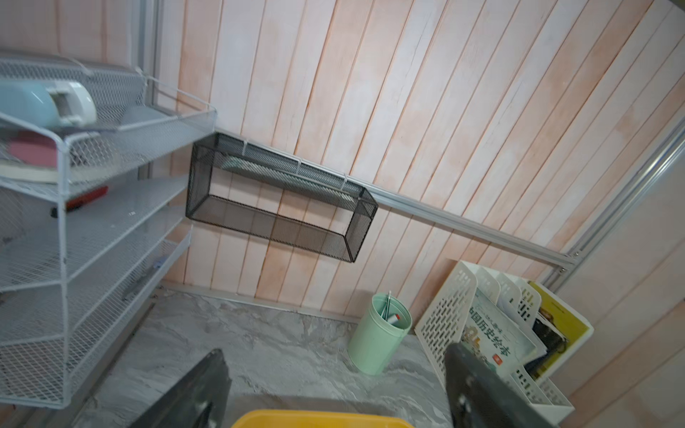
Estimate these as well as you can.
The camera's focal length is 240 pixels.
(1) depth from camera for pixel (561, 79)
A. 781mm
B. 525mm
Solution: B. 525mm
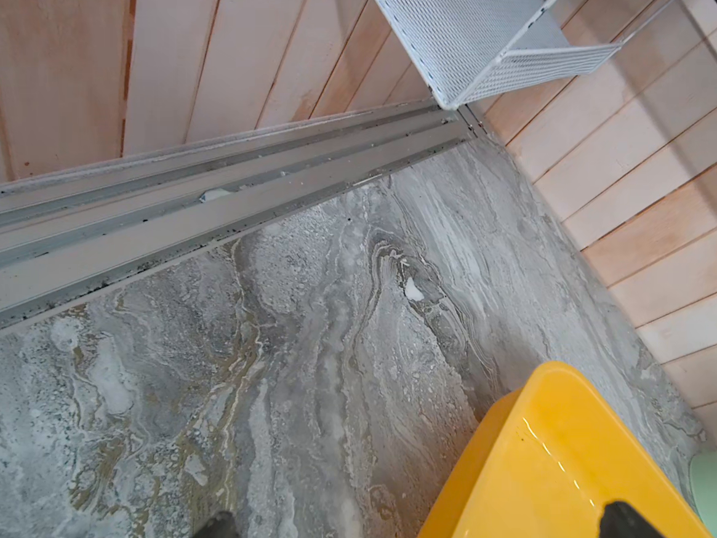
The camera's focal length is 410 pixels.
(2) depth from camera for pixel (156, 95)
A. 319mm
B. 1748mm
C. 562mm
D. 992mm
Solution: A. 319mm
